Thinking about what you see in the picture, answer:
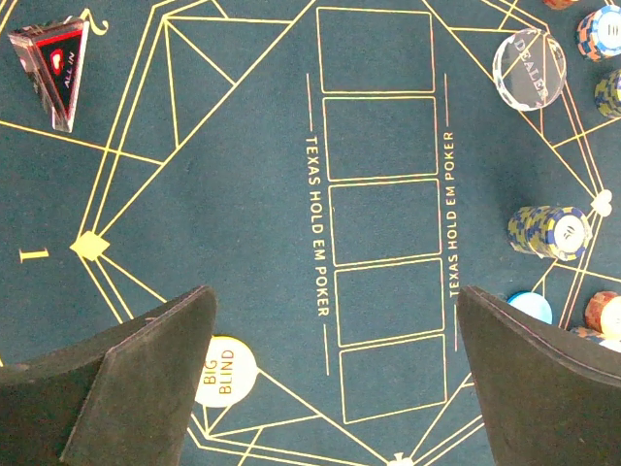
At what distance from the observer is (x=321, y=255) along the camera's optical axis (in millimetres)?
309

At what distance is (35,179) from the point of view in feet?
0.90

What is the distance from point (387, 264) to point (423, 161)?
0.277 ft

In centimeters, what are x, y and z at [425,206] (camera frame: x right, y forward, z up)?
(9.0, 32.1, 2.1)

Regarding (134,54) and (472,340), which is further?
(134,54)

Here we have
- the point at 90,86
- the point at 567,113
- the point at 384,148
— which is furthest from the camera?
the point at 567,113

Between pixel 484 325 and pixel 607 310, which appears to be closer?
pixel 484 325

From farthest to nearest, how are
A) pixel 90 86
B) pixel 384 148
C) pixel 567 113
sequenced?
pixel 567 113, pixel 384 148, pixel 90 86

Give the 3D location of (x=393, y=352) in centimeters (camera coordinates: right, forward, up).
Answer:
(6.6, 32.5, -9.5)

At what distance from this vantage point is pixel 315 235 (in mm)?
307

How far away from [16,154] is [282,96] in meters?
0.17

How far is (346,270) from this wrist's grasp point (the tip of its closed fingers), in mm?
166

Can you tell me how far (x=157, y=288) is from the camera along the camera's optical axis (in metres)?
0.29

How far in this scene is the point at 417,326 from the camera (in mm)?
328

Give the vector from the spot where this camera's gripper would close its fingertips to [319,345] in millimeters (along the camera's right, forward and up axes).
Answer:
(-3, 166, -64)

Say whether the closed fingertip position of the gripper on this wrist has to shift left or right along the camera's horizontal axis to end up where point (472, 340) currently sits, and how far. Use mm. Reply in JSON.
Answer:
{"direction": "right", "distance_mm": 42}

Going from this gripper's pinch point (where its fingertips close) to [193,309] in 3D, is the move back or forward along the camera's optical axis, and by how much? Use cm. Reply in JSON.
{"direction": "back", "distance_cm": 2.0}

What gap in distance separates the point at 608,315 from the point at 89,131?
0.43 m

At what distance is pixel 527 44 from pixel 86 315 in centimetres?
38.3

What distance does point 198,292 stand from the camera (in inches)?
5.37

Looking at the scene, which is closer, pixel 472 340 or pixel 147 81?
pixel 472 340

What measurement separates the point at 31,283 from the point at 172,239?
0.09 meters

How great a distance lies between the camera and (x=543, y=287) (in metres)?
0.35

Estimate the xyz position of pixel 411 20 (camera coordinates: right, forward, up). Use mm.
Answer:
(76, 308, 159)

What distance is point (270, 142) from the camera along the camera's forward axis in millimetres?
297

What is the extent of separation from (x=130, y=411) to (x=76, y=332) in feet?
0.74

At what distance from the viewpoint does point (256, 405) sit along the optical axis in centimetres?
30.9
